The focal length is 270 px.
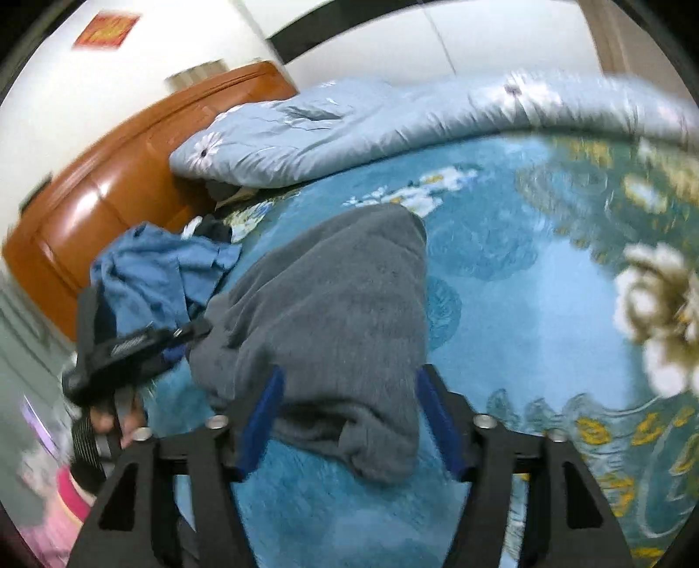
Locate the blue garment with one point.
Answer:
(162, 271)

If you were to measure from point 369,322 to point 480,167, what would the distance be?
0.356 m

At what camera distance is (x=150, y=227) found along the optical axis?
417 millimetres

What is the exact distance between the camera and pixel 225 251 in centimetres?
51.4

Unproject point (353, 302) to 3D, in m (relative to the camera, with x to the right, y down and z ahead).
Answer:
(0.003, 0.000, 0.169)

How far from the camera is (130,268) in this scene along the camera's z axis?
14.72 inches

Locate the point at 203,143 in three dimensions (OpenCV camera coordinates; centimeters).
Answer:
(-46.6, -50.7, 66.5)

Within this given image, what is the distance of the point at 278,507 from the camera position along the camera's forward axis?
16.5 cm

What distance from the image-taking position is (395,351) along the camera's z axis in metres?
0.155

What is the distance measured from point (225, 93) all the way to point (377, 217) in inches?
51.46

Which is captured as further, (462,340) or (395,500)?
(462,340)

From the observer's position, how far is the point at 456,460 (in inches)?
2.54

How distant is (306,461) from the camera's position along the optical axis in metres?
0.186

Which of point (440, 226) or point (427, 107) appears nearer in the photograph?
point (440, 226)

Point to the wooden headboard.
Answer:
(109, 184)

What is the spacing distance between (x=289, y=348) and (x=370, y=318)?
2.13 inches

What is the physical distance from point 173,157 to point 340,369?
954 mm

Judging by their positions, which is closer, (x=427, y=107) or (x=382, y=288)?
(x=382, y=288)

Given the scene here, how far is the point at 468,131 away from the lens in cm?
41.3

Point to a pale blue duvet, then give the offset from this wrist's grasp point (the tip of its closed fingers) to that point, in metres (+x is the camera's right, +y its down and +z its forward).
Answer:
(350,127), offset (0.003, -0.513, 0.498)
